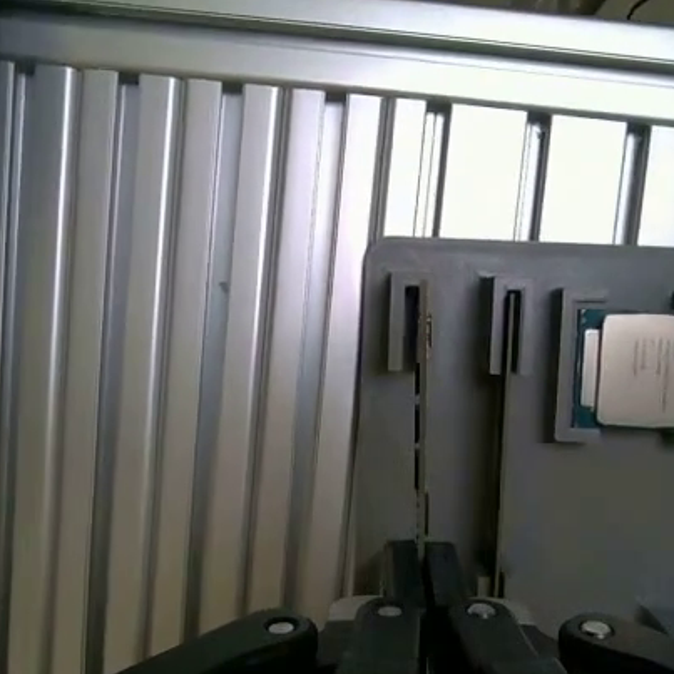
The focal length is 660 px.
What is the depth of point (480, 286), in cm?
25.4
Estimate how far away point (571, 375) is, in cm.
24.9
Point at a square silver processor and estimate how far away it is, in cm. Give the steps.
Location: (651, 353)
Edge pixels: (648, 315), (648, 427)
Span in the image = 427 − 315 = 112 px
Actual span ≈ 4.2 cm
Distance = focal length × actual span ÷ span in the image = 660 × 4.2 ÷ 112 = 24.8 cm
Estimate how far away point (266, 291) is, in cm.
26.1
